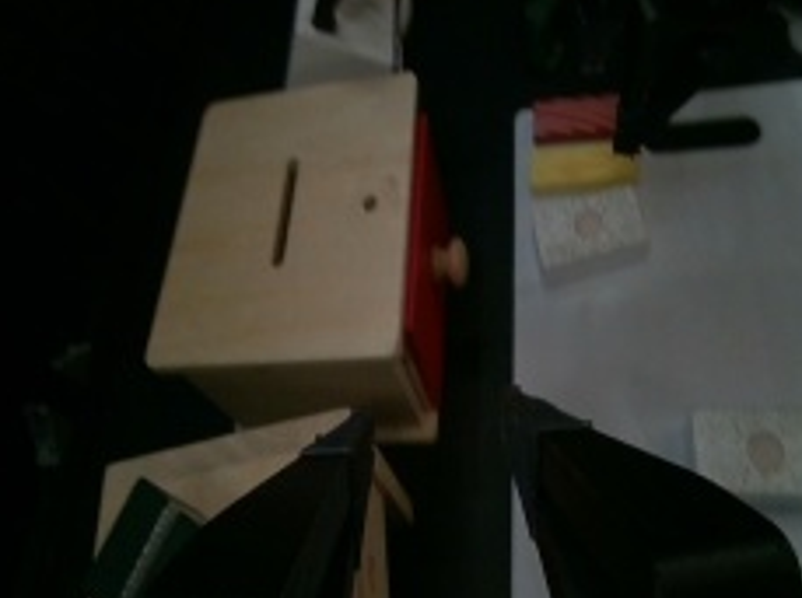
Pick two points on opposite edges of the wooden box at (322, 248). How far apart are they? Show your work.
Physical span ≈ 17.3 cm
Endpoints: (179, 221), (464, 276)
Span in the image = √((464 − 179)² + (276 − 221)²) = 290 px
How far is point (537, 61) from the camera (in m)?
0.43
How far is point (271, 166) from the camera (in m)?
0.33
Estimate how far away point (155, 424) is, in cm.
40.4
